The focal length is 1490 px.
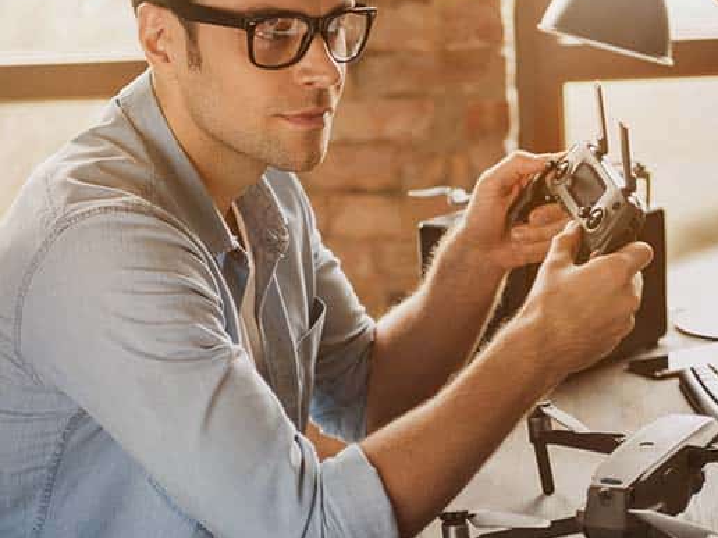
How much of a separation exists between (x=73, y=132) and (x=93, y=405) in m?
1.63

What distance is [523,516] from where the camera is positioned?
1.39 meters

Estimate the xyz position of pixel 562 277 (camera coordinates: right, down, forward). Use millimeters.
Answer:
(188, 8, 1361)

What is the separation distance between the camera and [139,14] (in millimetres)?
1501

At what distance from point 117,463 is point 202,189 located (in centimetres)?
31

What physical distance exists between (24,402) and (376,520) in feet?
1.14

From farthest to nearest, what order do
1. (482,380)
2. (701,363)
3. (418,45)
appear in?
(418,45)
(701,363)
(482,380)

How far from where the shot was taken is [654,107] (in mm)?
2644

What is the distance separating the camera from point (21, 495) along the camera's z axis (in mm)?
1391

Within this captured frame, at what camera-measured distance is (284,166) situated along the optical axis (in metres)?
1.52

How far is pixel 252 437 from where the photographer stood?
1.23 meters

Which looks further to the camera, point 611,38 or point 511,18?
point 511,18

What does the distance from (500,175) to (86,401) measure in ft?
2.02

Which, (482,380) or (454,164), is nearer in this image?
(482,380)

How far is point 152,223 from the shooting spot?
132 centimetres

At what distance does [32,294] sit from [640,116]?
5.20 ft

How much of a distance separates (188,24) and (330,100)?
162mm

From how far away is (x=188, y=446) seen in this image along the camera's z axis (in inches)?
48.5

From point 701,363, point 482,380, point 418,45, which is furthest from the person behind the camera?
point 418,45

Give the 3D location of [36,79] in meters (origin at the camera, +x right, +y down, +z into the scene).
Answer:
(-0.58, -0.35, 2.78)

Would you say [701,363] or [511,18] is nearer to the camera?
[701,363]

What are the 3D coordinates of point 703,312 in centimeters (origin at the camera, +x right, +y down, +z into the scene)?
(50, 6, 211)

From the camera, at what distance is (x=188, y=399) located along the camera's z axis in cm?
123
